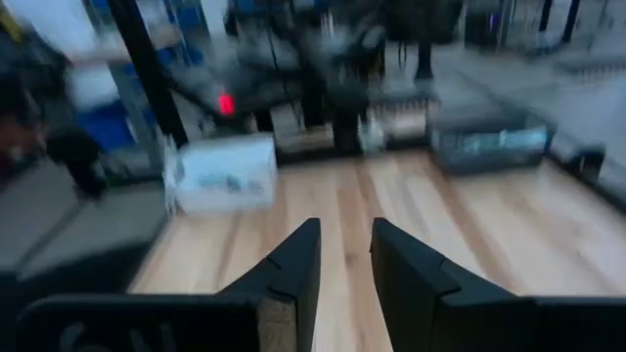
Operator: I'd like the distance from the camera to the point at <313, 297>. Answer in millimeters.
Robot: The point at <313, 297> sits 84 millimeters from the camera.
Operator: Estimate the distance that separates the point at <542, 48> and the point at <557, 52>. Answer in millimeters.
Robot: A string stretched from the point at <542, 48> to the point at <557, 52> would measure 189 millimeters.
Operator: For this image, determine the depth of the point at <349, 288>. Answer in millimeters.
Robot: The depth of the point at <349, 288> is 410 millimeters.
